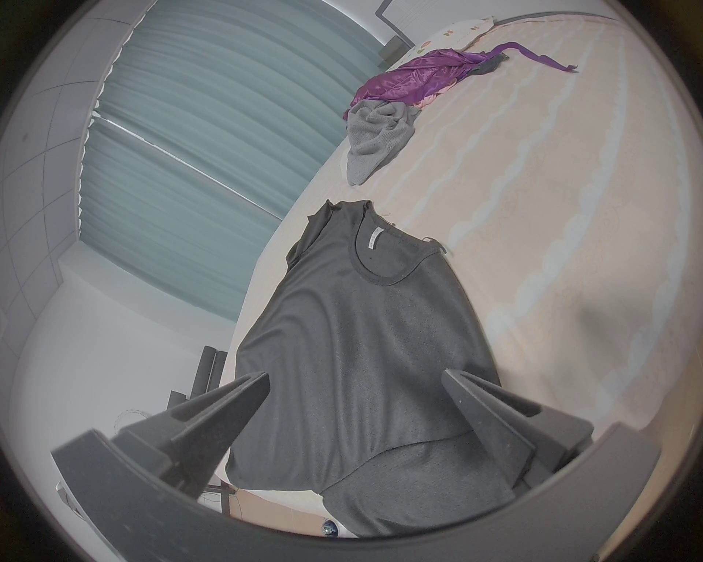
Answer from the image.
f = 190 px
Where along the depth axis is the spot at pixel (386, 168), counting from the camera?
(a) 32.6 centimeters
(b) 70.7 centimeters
(a) 32.6 centimeters

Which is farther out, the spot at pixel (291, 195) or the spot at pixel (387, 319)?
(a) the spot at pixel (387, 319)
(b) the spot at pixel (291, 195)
(b) the spot at pixel (291, 195)

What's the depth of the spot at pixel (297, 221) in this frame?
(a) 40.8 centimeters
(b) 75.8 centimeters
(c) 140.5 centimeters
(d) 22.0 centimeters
(b) 75.8 centimeters

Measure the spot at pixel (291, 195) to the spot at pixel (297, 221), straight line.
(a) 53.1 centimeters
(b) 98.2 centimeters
(b) 98.2 centimeters

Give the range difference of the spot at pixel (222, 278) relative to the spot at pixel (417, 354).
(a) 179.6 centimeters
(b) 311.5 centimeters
(a) 179.6 centimeters

